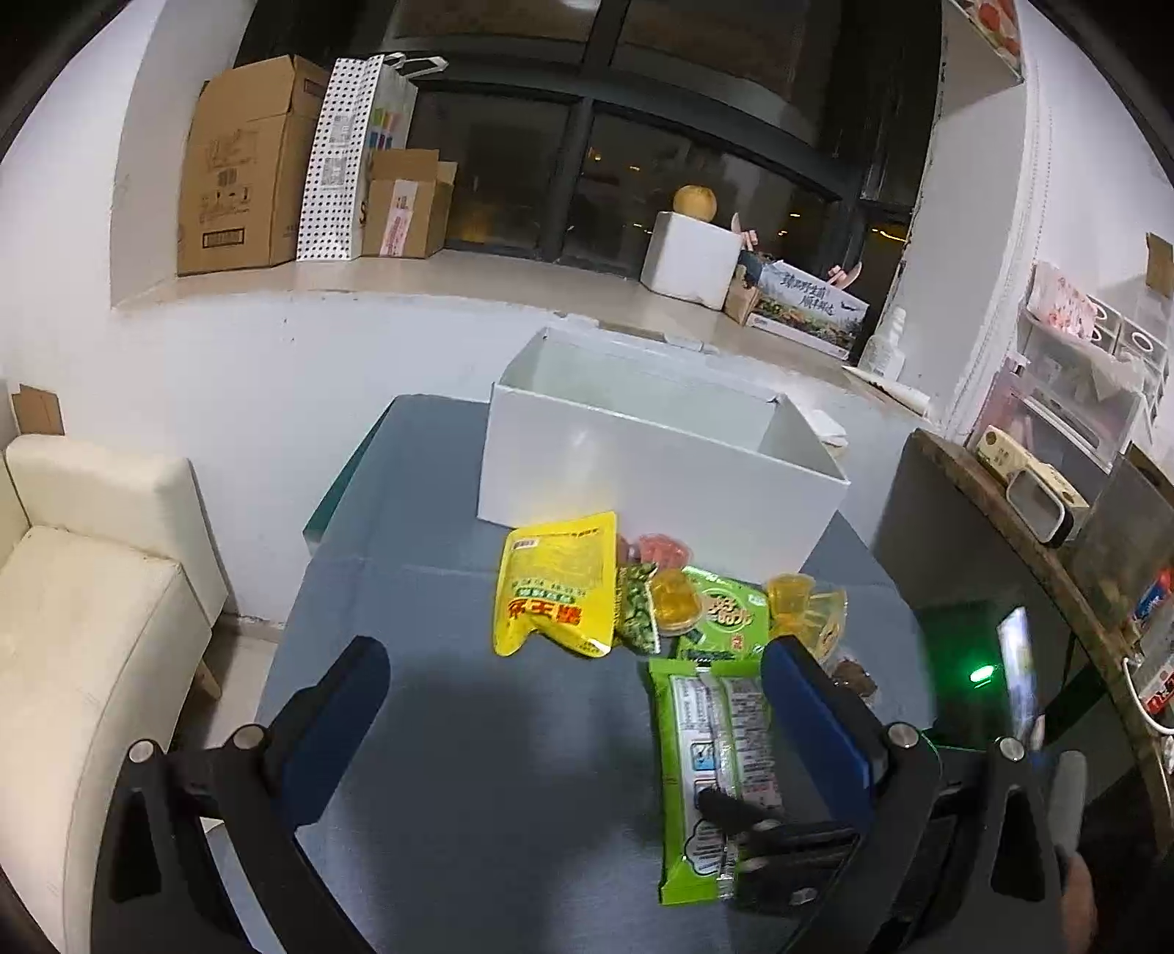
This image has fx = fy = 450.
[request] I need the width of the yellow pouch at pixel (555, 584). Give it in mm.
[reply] 82mm
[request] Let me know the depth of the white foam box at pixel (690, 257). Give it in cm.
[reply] 79.5cm
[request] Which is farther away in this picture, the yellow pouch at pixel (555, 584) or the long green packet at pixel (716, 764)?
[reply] the yellow pouch
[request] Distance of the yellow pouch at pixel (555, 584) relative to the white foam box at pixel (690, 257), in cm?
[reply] 78.9cm
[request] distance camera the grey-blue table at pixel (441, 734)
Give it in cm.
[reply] 21.6cm
